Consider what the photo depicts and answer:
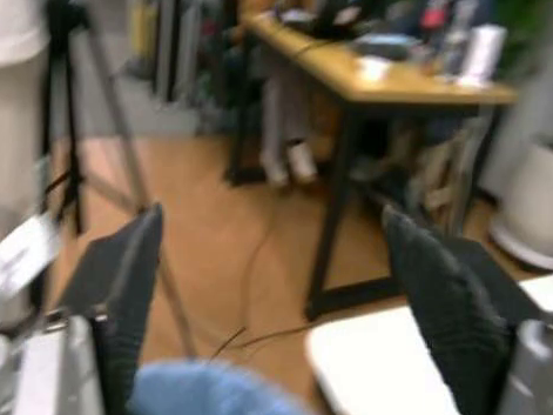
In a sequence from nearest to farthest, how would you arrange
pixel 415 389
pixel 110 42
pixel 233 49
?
pixel 415 389 < pixel 233 49 < pixel 110 42

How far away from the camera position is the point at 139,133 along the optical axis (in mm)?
2540

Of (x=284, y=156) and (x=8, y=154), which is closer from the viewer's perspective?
(x=8, y=154)

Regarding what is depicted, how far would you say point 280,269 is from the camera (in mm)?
1789

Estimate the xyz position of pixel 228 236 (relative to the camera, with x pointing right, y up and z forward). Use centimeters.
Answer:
(-24.3, -11.1, 188.7)

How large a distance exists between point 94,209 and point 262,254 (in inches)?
33.61

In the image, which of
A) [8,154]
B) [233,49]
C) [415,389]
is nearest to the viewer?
[415,389]

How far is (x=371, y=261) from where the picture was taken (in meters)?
2.001

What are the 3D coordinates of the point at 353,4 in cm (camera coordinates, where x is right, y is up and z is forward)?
(32.4, 64.7, 169.0)

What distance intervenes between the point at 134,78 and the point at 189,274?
211.0 cm

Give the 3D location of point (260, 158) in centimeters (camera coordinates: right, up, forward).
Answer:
(-10.9, 22.9, 241.2)

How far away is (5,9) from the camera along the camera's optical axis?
23.86 inches

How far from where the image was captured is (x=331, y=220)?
141.7cm

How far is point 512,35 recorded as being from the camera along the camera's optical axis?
91.54 inches

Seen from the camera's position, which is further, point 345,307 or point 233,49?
point 233,49

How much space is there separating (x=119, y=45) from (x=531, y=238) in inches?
135.76

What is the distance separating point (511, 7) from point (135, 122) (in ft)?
7.638

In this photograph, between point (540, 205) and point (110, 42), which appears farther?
point (110, 42)

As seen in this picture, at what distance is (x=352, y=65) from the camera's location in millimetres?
1461

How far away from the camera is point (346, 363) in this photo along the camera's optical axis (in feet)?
1.271

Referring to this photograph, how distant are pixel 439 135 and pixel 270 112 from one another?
2.978ft

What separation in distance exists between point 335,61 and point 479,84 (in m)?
0.544

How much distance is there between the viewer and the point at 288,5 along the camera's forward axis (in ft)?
6.545
